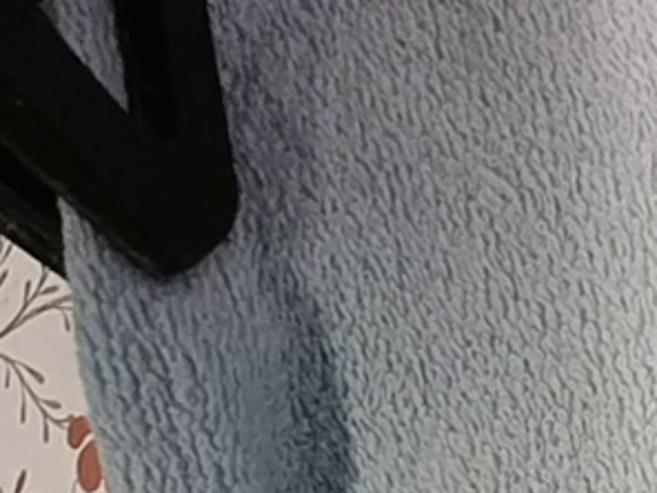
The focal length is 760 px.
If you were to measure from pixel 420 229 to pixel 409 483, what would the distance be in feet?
0.10

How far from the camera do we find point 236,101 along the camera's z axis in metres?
0.10

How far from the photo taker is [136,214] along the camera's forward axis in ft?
0.27

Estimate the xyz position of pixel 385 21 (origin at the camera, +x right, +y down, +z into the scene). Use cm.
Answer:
(0.8, -3.0, 9.9)

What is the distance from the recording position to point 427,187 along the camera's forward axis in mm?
95

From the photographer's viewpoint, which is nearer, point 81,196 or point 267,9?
point 81,196

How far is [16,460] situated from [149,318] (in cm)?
6.7

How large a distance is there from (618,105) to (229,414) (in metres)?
0.06

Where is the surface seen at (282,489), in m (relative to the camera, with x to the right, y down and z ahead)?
(-0.005, 0.030, 0.092)

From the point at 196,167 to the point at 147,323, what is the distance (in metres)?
0.02

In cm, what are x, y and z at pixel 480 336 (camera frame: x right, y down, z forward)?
(1.8, 1.1, 9.0)

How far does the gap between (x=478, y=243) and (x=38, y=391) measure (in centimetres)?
8.8

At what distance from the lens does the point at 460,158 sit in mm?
94

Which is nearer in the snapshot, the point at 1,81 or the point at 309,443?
the point at 1,81

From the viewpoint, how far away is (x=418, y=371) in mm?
92

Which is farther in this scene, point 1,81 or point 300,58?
point 300,58

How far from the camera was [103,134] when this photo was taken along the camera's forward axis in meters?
0.08

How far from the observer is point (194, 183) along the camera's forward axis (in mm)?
91

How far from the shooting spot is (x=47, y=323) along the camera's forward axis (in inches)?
5.34

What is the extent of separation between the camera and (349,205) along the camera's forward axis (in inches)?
3.87
